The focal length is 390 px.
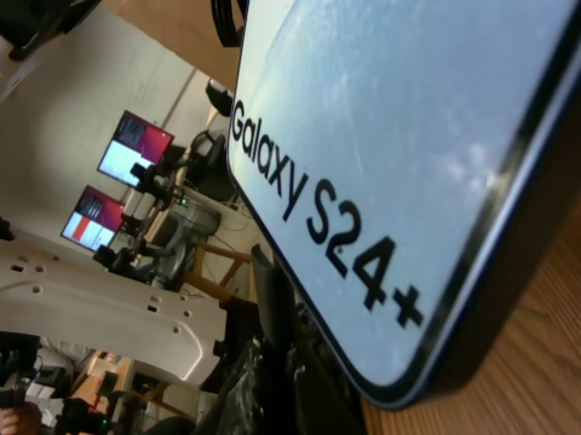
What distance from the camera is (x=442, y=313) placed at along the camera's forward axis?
33 mm

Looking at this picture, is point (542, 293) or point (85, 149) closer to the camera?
point (542, 293)

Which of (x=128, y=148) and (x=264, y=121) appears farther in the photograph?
(x=128, y=148)

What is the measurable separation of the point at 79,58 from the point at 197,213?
5.470ft

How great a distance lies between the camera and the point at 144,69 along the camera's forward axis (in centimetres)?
349.3

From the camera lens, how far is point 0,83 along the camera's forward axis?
0.649 ft

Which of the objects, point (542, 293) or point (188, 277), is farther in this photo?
point (188, 277)

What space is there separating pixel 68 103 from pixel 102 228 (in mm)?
1415

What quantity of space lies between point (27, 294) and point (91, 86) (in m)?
3.707

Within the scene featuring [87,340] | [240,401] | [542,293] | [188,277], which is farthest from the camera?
[188,277]

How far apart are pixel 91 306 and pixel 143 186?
2.025 metres

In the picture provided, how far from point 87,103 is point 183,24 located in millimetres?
3275

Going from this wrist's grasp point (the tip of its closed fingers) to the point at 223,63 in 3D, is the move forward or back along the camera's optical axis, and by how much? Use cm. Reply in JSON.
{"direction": "forward", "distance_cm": 63.4}

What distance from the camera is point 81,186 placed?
11.845 ft

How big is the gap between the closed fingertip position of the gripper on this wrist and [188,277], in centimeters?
194.8

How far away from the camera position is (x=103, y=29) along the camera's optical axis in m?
3.316

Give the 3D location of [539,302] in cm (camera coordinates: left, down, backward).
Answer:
(-19.3, 6.6, -30.2)

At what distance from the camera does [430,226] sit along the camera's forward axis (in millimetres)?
34

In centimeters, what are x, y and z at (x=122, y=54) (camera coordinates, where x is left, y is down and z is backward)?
(146.9, -142.9, -341.3)

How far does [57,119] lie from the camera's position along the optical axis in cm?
343.6

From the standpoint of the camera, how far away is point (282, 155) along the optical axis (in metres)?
0.064

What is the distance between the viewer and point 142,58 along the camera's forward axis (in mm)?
3458

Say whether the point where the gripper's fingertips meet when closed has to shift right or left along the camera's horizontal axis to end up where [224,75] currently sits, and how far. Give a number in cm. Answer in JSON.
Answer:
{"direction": "left", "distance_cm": 12.4}

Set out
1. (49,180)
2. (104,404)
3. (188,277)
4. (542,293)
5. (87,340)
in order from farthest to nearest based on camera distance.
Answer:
1. (49,180)
2. (188,277)
3. (104,404)
4. (87,340)
5. (542,293)

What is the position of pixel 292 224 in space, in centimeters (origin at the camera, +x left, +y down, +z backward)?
(0.0, 0.1, -6.0)

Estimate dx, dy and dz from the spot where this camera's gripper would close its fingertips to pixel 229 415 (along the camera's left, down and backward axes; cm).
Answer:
(0.9, -0.5, 3.6)

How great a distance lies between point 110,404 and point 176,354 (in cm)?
101.9
